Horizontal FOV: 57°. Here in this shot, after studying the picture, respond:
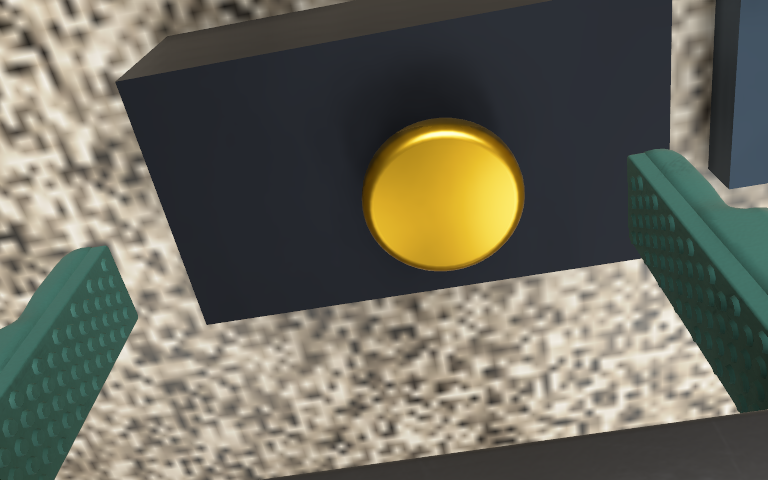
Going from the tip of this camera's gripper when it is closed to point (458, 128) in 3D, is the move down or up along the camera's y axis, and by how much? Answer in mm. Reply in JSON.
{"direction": "up", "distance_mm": 34}

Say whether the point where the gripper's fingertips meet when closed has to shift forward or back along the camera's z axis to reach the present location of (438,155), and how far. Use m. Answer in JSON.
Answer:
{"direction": "forward", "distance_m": 0.060}

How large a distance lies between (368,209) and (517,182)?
1.86 inches

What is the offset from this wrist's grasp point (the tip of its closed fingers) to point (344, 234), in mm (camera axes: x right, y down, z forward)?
(-11, -2, 106)

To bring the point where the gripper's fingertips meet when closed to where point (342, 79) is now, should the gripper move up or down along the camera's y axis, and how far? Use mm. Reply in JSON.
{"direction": "up", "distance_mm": 53}

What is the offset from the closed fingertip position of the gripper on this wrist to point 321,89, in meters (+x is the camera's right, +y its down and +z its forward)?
(-0.017, -0.050, 0.080)

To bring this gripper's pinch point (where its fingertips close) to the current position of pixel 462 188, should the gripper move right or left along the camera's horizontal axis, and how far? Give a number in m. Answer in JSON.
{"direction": "right", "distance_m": 0.028}

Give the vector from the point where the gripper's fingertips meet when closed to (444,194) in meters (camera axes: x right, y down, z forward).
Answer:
(0.022, -0.014, 0.066)

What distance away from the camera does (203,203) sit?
253 mm

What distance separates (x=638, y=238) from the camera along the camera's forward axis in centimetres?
14.2

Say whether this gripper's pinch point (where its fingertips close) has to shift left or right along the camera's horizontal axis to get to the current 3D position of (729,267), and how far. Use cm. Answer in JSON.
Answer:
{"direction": "right", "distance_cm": 5.5}

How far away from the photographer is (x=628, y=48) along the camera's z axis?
226mm

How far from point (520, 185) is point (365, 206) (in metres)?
0.049

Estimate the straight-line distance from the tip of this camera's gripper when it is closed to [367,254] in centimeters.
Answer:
11.1

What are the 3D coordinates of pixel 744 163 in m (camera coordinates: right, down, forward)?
(0.149, -0.032, 0.291)

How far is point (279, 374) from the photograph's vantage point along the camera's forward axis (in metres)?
0.374

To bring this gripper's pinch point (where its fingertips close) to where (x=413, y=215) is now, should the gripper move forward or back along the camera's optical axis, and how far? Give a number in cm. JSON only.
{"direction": "forward", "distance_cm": 7.0}

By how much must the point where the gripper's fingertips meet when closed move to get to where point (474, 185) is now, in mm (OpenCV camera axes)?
(32, -17, 65)

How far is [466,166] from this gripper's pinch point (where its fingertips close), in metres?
0.072

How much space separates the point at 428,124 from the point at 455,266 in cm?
4.9
